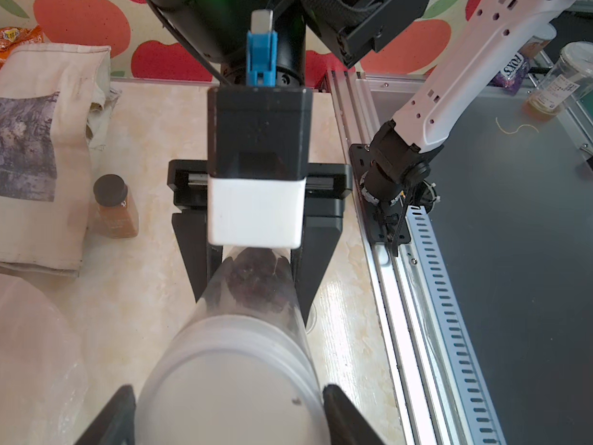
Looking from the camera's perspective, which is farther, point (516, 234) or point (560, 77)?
point (560, 77)

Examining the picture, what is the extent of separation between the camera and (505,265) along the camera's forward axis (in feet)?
2.033

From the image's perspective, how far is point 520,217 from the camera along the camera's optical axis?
67.9cm

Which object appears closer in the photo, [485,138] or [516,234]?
[516,234]

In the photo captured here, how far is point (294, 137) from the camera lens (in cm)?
10.6

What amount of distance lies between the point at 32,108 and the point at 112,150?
14.3 centimetres

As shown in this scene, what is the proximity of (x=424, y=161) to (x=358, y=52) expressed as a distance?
353 millimetres

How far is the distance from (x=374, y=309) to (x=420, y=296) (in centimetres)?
8.0

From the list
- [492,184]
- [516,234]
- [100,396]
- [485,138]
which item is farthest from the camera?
[485,138]

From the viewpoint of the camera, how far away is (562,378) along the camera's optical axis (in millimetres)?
547

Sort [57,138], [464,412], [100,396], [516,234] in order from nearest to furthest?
1. [100,396]
2. [57,138]
3. [464,412]
4. [516,234]

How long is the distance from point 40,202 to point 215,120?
0.460 meters

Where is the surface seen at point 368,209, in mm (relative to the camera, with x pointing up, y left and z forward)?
(22, -116, 599)

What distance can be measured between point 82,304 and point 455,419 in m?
0.527

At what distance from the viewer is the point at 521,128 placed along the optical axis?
802 millimetres

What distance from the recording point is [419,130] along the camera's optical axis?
0.469 metres

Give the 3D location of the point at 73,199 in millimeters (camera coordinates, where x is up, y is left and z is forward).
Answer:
(32, 332, 422)

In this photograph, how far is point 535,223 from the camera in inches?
26.71

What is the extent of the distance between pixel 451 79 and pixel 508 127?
460 mm

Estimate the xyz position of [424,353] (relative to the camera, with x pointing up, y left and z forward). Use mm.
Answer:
(-175, -174, 512)

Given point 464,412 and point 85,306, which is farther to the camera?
point 464,412

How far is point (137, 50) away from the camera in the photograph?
0.636 meters

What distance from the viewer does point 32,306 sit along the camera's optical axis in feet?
0.681
